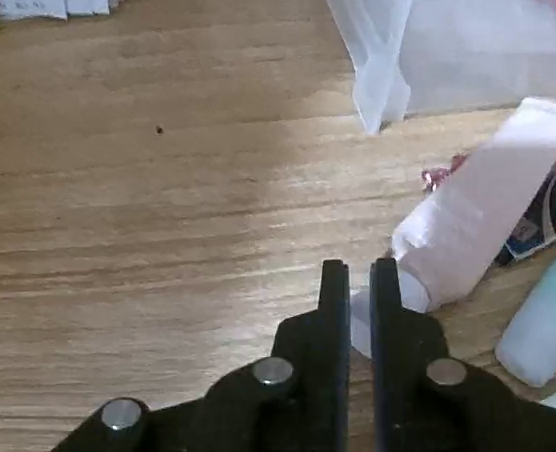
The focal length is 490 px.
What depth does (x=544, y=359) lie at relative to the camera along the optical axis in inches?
5.34

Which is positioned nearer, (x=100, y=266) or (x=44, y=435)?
(x=44, y=435)

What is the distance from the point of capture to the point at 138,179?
187 mm

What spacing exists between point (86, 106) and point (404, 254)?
0.497 feet

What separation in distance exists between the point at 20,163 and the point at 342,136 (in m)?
0.140

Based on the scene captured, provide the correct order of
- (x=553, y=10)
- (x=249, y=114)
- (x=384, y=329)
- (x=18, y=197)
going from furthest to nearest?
(x=249, y=114), (x=18, y=197), (x=553, y=10), (x=384, y=329)

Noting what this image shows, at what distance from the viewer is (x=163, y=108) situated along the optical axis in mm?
207

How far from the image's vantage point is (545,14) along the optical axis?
0.524ft

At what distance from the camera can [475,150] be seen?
0.600ft

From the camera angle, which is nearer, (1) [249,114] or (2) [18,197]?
(2) [18,197]

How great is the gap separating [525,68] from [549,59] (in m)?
0.013

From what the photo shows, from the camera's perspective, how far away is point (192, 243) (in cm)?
17.3

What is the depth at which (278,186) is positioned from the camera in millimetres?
186

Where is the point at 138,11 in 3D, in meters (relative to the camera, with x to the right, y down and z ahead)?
(-0.081, -0.115, 0.248)

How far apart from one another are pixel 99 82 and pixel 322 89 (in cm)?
10.6

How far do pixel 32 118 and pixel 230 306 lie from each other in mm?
130

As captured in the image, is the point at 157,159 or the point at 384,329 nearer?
the point at 384,329

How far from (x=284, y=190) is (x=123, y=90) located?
0.303ft

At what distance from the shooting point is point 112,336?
6.03 inches

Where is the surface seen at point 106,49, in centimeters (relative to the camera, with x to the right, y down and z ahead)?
(-9.0, -8.6, 22.9)

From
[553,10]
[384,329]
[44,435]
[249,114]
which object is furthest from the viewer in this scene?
[249,114]

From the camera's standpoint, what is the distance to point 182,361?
15.0 centimetres

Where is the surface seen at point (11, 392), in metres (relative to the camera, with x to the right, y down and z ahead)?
(-0.090, 0.057, 0.140)
